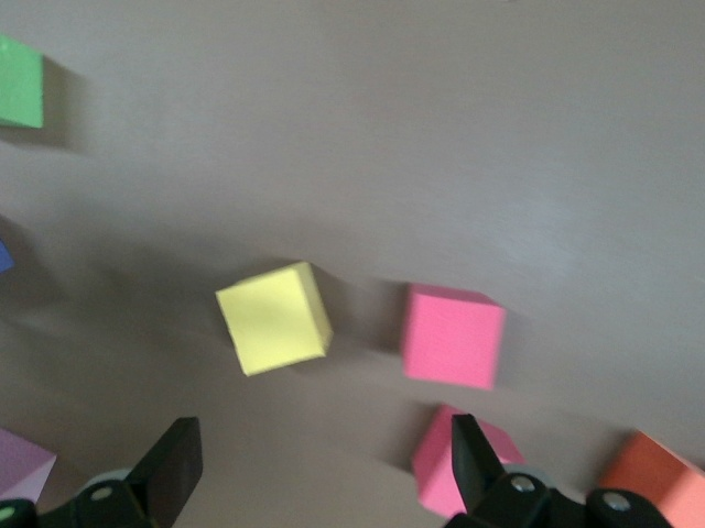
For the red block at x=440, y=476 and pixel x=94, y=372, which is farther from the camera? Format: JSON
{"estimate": "pixel x=94, y=372"}
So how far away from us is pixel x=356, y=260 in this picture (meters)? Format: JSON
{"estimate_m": 0.352}
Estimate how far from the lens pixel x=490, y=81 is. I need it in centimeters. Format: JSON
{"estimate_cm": 33.4}
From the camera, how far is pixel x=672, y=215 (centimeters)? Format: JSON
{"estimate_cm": 33.6}
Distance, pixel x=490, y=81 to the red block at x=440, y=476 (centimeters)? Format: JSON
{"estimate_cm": 30.2}
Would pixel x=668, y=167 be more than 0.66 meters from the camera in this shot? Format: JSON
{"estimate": false}
